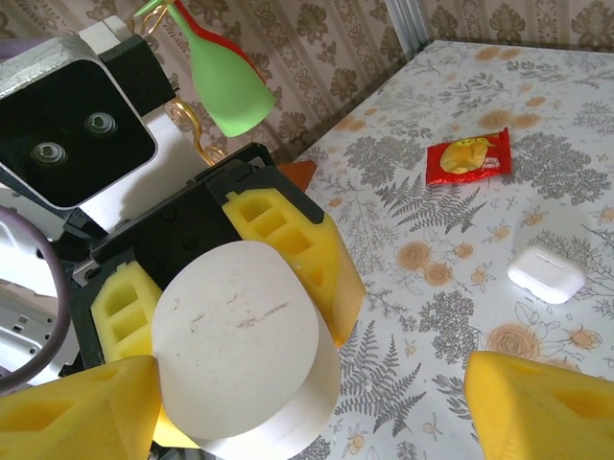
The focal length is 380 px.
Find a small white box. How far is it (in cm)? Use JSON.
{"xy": [553, 278], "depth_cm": 33.0}
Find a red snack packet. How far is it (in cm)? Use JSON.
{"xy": [472, 158], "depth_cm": 47.2}
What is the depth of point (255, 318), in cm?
9.2
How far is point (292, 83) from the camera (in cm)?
74.0
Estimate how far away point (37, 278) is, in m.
0.264
